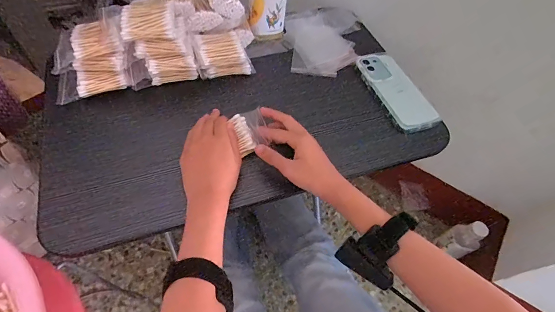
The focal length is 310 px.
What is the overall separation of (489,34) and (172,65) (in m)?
0.48

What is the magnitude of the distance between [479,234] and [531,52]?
0.45 m

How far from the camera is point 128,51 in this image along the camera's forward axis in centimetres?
44.5

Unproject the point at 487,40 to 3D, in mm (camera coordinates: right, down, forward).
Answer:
(324, -178, 497)

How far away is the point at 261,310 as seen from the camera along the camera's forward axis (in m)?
0.53

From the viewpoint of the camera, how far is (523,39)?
44.1 cm

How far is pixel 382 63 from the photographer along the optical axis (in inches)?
21.53

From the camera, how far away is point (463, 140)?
71.2cm

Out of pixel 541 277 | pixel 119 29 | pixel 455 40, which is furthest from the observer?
pixel 541 277

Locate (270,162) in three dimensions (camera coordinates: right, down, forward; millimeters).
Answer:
(-10, 9, 398)

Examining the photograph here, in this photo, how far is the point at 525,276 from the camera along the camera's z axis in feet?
2.13

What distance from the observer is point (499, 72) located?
0.53 meters

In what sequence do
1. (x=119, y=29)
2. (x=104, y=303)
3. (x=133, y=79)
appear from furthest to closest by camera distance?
(x=104, y=303), (x=133, y=79), (x=119, y=29)

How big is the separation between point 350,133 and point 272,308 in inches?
19.88

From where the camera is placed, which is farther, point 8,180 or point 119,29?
point 8,180

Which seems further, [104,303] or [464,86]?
[104,303]

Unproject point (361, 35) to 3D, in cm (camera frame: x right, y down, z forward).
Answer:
(16.2, -23.5, 61.5)

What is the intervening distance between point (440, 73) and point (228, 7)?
1.438ft

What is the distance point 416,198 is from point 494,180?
20.7 centimetres

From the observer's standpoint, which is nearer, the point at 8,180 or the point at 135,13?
the point at 135,13

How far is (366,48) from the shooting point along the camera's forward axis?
0.61 meters

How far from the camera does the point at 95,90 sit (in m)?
0.46

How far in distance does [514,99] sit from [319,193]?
415 mm
